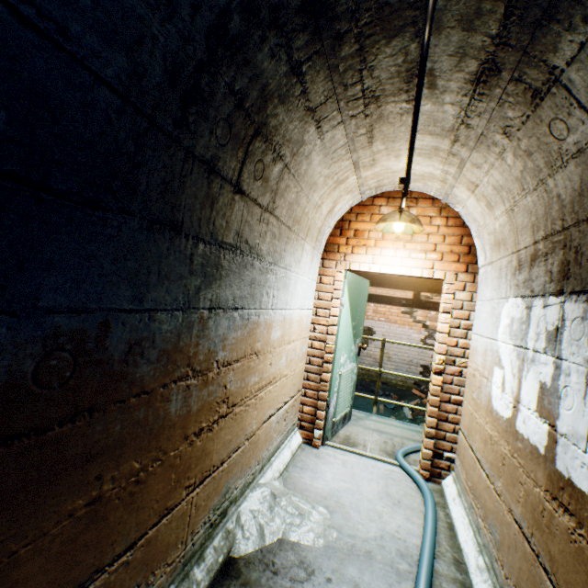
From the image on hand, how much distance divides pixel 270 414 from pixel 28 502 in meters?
1.93

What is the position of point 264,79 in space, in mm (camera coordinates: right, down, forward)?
(-141, -1013, 1388)

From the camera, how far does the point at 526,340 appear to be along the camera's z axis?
183 cm

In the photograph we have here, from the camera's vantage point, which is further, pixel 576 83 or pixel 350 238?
pixel 350 238

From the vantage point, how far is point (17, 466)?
778 millimetres

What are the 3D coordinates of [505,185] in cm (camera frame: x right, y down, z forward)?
(150, -77, 208)

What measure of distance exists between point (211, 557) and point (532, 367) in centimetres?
222

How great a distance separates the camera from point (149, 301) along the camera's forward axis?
3.71 feet

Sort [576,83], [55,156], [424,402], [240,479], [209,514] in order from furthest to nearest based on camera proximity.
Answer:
[424,402] > [240,479] > [209,514] > [576,83] > [55,156]

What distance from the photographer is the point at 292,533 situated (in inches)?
84.4

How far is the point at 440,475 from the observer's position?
3051 millimetres

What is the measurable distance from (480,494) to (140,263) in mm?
2822

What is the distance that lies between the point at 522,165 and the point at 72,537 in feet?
9.13

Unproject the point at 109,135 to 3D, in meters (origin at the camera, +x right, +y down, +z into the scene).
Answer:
(-0.56, -0.48, 0.89)

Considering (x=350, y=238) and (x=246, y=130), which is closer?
(x=246, y=130)

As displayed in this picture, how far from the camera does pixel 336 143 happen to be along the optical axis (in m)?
2.20

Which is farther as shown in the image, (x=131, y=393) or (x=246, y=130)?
(x=246, y=130)

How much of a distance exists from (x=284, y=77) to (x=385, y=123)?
99 centimetres

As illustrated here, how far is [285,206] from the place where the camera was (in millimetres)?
2201

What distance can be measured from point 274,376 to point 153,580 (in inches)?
56.3

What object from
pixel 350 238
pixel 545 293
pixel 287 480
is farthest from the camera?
pixel 350 238

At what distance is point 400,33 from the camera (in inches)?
56.5

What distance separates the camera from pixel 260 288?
2.07m
